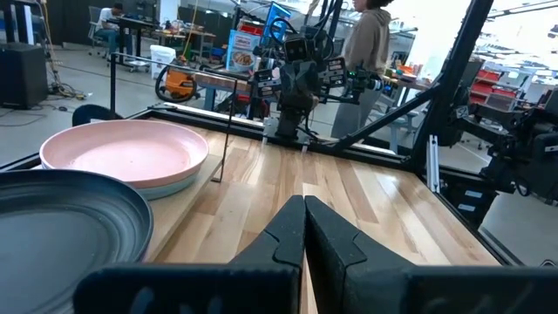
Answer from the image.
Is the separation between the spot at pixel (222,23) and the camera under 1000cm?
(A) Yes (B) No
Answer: (A) Yes
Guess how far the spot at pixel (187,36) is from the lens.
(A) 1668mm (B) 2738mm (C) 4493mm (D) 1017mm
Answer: (C) 4493mm
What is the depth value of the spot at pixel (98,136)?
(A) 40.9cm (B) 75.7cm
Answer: (A) 40.9cm
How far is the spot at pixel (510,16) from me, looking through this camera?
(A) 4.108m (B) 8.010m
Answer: (A) 4.108m
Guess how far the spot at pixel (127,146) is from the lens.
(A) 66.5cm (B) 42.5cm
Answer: (B) 42.5cm
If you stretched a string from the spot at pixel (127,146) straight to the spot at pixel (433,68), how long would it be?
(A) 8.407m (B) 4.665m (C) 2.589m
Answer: (B) 4.665m
